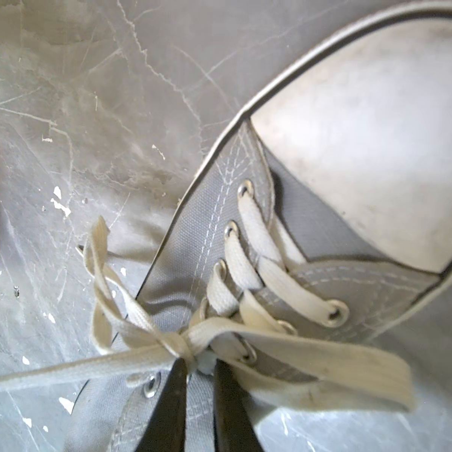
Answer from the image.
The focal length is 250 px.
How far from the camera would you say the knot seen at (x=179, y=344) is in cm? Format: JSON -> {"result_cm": 9}
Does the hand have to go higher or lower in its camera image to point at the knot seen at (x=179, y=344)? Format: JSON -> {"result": "up"}
